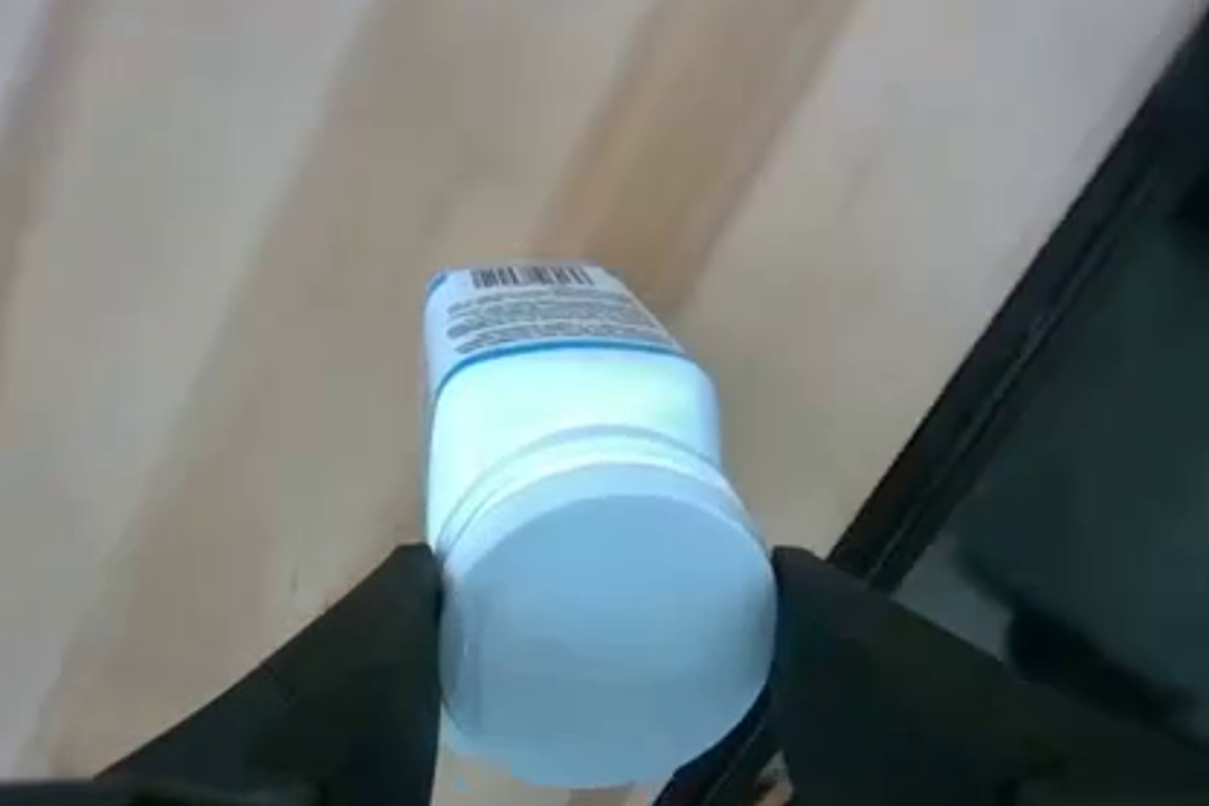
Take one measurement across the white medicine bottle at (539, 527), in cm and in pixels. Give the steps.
Actual size: about 3.3 cm
Edge pixels: (428, 538), (742, 508)
Apparent size = sqrt((742 - 428)^2 + (538 - 508)^2) = 315 px
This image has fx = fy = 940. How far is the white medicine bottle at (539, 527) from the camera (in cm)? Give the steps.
Depth = focal length * actual size / apparent size = 940 * 3.3 / 315 = 9.8 cm
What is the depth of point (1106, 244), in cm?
18.2
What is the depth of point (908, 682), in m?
0.07
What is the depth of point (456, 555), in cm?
9.4
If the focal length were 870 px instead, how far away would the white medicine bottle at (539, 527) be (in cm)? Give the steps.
Depth = focal length * actual size / apparent size = 870 * 3.3 / 315 = 9.1 cm
